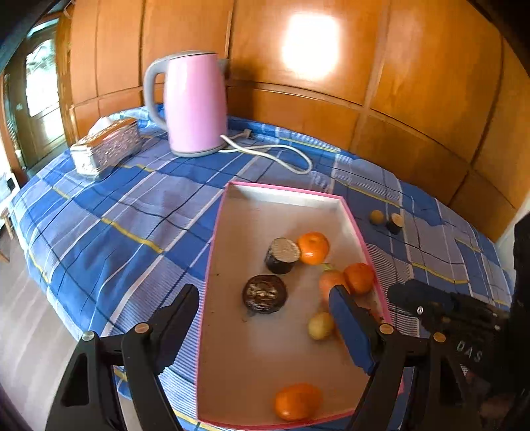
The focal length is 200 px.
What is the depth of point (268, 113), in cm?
49.8
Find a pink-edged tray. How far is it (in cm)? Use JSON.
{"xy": [249, 358], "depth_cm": 16.2}
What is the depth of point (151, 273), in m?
0.209
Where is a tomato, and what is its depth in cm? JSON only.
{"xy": [313, 244], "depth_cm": 22.9}
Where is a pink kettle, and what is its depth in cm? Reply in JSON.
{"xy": [194, 89], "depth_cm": 31.8}
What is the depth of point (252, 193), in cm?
31.2
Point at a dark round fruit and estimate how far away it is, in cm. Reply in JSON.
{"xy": [264, 292], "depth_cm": 18.9}
